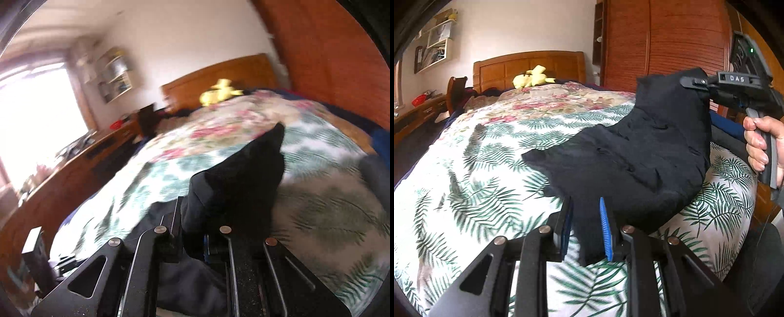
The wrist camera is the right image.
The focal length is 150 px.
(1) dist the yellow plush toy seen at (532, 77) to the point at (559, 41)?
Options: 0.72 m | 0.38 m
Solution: 0.72 m
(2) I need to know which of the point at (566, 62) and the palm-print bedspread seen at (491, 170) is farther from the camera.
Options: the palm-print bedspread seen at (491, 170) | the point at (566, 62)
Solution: the point at (566, 62)
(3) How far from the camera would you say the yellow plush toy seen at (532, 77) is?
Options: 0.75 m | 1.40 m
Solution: 1.40 m
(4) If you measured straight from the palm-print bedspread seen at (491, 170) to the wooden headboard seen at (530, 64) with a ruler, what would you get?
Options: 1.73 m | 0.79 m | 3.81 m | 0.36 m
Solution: 1.73 m
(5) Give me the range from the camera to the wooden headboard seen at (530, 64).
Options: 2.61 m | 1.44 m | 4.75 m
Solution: 1.44 m
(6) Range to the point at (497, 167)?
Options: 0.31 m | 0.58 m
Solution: 0.31 m
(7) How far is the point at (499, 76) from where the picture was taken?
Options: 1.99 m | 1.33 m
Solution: 1.33 m
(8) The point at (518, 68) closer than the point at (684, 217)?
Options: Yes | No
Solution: No
